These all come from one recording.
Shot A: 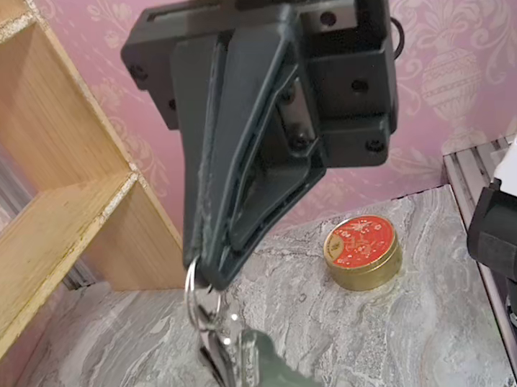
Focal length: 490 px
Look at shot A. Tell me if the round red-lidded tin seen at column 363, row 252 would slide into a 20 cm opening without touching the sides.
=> Yes.
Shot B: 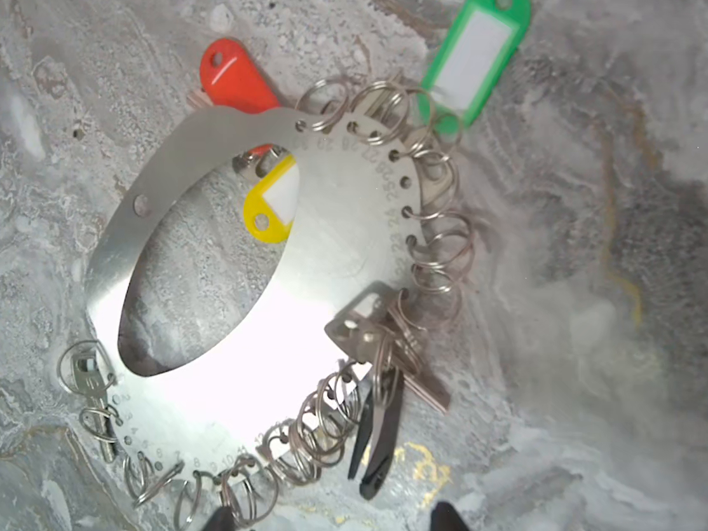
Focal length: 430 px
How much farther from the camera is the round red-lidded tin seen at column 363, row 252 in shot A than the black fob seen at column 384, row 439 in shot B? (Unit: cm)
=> 46.2 cm.
